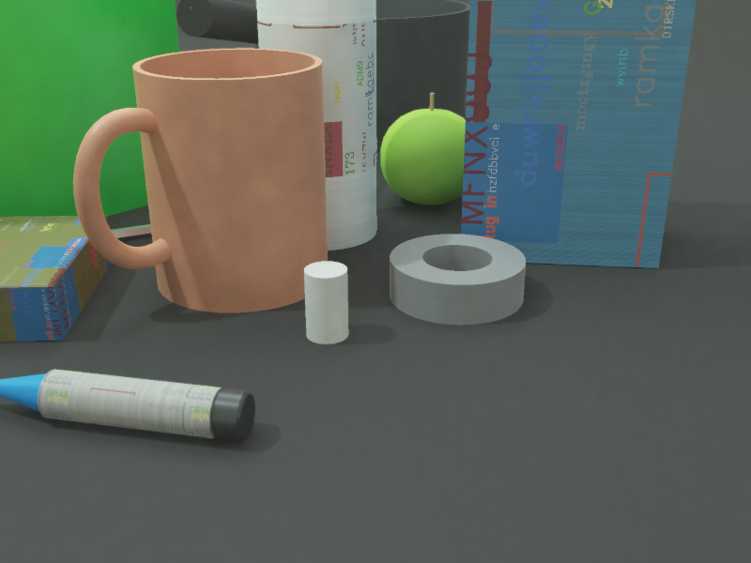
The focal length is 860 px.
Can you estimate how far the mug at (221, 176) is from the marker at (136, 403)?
~111 mm

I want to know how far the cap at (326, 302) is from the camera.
The depth is 349 mm.

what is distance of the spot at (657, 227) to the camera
Depth: 420 mm.

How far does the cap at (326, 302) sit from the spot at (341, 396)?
Looks like 46 mm.

